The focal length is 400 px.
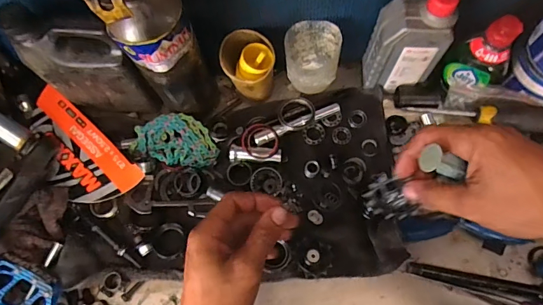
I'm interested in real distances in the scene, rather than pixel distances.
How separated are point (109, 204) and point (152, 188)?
2.45 inches

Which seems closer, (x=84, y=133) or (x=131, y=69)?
(x=131, y=69)

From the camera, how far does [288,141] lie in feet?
1.846

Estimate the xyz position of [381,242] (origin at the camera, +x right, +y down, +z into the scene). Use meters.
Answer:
(0.138, 0.112, 0.506)

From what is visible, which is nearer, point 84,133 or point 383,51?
point 383,51

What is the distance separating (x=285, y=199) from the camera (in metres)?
0.535

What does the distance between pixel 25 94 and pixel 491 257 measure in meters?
0.684

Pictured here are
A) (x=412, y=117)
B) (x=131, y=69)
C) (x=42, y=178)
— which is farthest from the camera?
(x=412, y=117)

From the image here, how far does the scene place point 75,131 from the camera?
559 mm

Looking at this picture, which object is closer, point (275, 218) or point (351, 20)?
point (275, 218)

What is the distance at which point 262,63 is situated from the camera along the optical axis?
52.2cm

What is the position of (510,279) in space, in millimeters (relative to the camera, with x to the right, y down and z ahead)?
(296, 158, 502)

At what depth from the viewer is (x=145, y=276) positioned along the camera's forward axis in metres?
0.506

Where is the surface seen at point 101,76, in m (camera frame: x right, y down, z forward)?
(-0.202, -0.090, 0.481)

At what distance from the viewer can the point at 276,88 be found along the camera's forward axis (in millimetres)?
595

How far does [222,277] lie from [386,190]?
0.166 metres

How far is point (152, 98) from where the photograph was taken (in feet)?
1.788

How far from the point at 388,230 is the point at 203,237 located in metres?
0.267

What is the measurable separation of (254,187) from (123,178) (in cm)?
17.1

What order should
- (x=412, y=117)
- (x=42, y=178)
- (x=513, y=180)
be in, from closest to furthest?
(x=513, y=180) < (x=42, y=178) < (x=412, y=117)

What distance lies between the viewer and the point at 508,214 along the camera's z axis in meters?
0.290

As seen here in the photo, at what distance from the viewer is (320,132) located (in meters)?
0.567

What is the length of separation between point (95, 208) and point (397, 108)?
44.2cm
